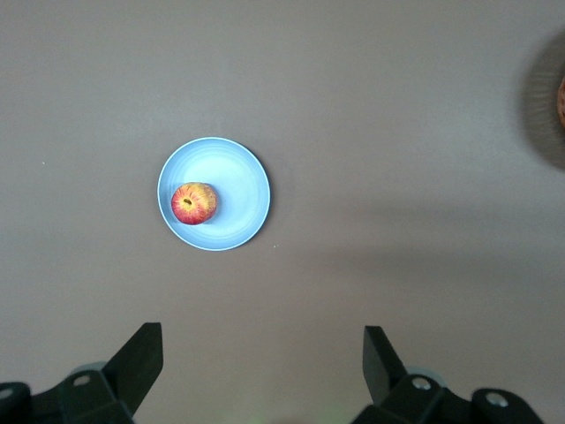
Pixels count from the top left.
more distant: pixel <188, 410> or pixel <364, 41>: Pixel <188, 410>
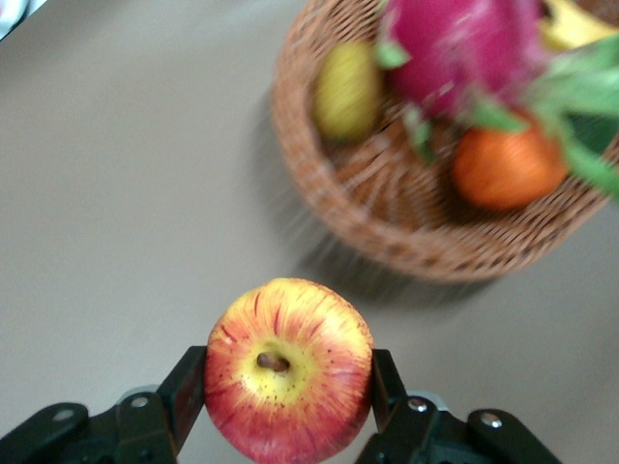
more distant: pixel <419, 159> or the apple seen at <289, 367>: Pixel <419, 159>
